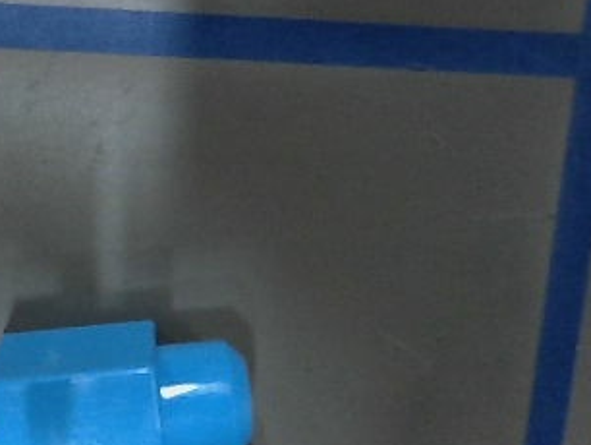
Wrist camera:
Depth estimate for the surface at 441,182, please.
21.2 cm

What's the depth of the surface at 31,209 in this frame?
20.1 cm

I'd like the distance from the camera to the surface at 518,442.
23.0 cm

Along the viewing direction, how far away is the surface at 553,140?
21.3 cm

